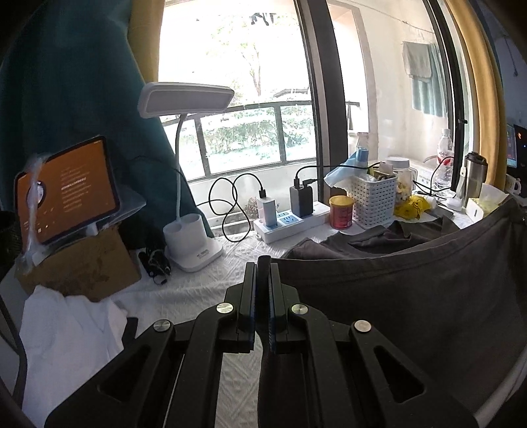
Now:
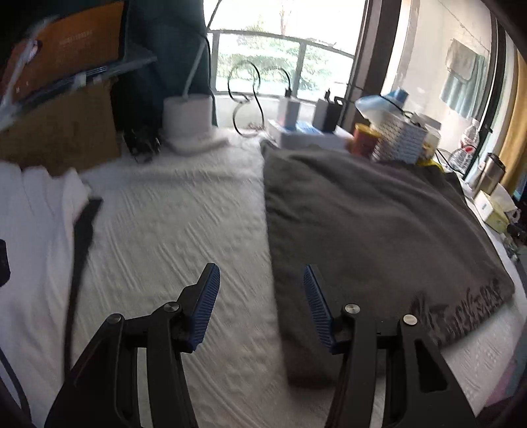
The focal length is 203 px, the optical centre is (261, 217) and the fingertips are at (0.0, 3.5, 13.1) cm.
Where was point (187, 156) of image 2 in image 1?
[193, 273]
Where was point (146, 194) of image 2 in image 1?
[170, 312]
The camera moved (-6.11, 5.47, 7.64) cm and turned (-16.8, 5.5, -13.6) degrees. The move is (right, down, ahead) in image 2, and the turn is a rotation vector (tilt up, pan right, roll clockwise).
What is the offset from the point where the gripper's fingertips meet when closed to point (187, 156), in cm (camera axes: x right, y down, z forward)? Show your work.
Same point in image 1: (193, 273)
Lens distortion: too large to triangulate
Estimated depth ≈ 27.6 cm
Right of the camera ≈ -11.0 cm
Down from the camera ≈ -9.1 cm
From the fingertips = (right, down, depth) − fingertips = (-11.0, -9.1, 27.6) − (0.0, 3.5, 13.1) = (-11.0, -12.6, 14.5) cm
Between the fingers? no
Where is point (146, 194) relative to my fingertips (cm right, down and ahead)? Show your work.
Same point in image 1: (170, 312)
Lens distortion: too large to triangulate
Estimated depth ≈ 20.6 cm
Right of the camera ≈ -13.3 cm
Down from the camera ≈ -2.7 cm
From the fingertips = (right, down, depth) − fingertips = (-13.3, -2.7, 20.6) − (0.0, 3.5, 13.1) = (-13.3, -6.2, 7.5) cm
Between the fingers? no
